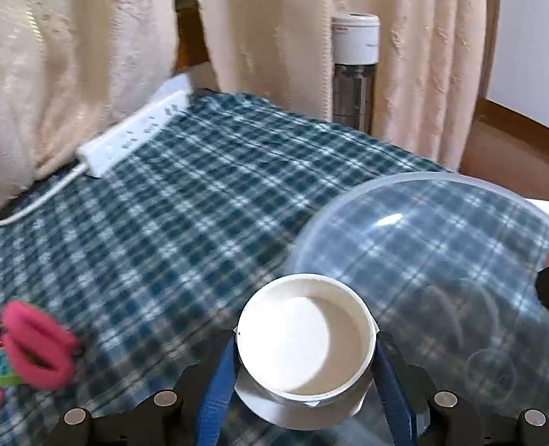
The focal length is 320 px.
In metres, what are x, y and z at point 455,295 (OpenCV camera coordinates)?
(0.123, 0.048, 0.187)

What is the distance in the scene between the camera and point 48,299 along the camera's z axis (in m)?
0.230

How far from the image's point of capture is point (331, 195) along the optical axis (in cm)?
27.8

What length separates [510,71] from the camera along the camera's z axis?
1.664 meters

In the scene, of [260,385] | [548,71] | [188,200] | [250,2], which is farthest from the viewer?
[548,71]

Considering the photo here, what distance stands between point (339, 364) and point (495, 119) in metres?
2.672

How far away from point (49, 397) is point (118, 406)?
0.220ft

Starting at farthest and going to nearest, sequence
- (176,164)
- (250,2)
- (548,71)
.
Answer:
(548,71)
(250,2)
(176,164)

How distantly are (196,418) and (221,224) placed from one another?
20.7 cm

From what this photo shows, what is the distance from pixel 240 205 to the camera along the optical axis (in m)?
0.280

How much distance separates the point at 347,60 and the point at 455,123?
0.931 metres

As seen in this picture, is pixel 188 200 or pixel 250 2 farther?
pixel 250 2

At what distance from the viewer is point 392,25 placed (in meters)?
0.653

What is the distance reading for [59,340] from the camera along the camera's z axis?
0.179 meters

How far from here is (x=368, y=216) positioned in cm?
23.8

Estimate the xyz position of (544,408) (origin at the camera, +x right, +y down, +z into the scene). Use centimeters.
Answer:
(16.0, 10.8, 11.4)

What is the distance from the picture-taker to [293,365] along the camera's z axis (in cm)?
10.3

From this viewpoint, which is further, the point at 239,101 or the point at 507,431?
the point at 239,101

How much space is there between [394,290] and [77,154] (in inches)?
15.70

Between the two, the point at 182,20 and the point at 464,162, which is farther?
the point at 464,162

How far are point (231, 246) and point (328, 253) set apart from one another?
0.255 ft

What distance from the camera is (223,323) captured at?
197 millimetres

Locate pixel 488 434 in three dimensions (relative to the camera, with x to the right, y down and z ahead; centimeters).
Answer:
(5.3, 5.3, 5.3)
